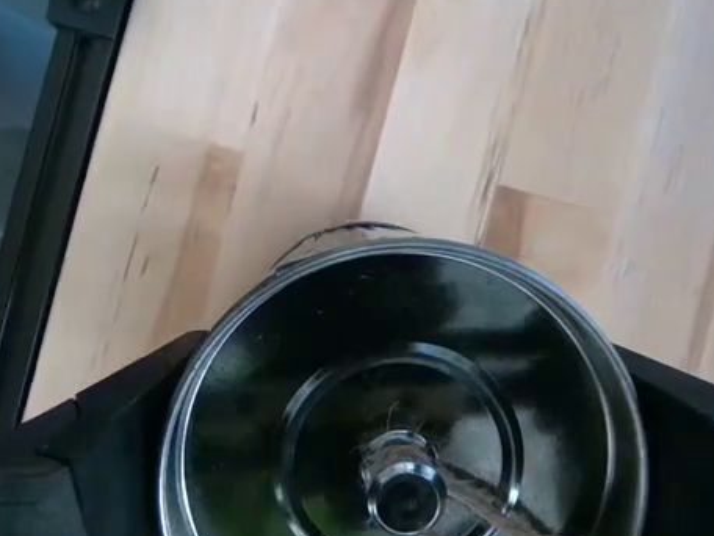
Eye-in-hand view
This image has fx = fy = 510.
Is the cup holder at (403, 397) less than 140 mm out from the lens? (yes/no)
yes
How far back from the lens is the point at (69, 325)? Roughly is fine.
172 mm
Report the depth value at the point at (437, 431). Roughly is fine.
79 mm
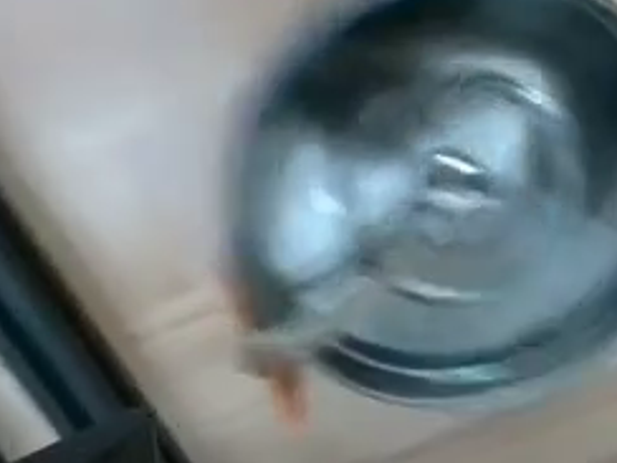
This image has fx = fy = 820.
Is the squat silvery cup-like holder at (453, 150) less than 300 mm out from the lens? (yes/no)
yes
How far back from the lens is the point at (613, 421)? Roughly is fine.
244 mm
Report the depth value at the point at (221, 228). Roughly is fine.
230 mm
